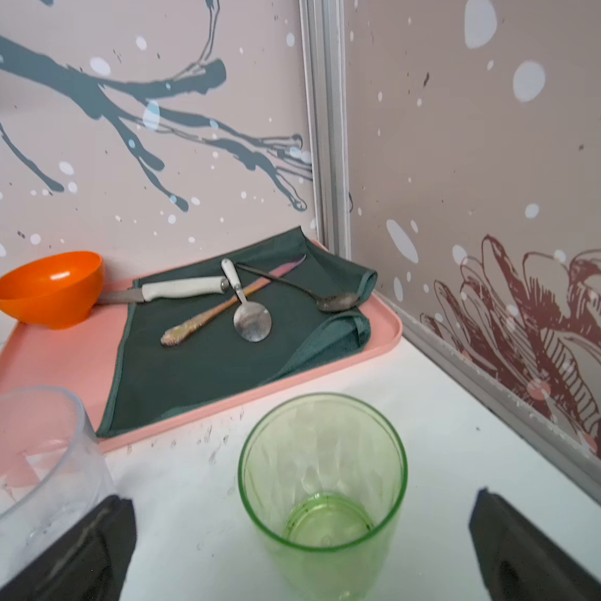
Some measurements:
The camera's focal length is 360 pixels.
Query: How far must I push the gripper forward so the fingertips line up with the pink tray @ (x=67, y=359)? Roughly is fine. Write numbers in words.
Result: twenty-four centimetres
Query: How far to the left or right of where the gripper is pointing is the pink tray? Roughly is fine. Write numbers in words.
Result: left: twenty-four centimetres
